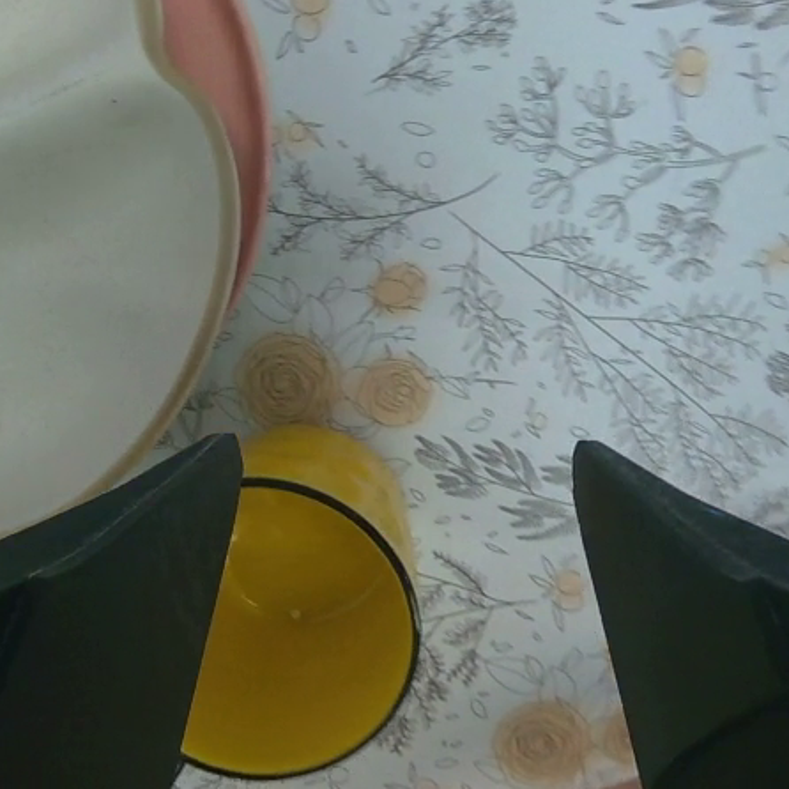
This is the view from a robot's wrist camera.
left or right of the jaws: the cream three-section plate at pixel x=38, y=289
Left.
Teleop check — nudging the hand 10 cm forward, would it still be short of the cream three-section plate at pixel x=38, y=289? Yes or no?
No.
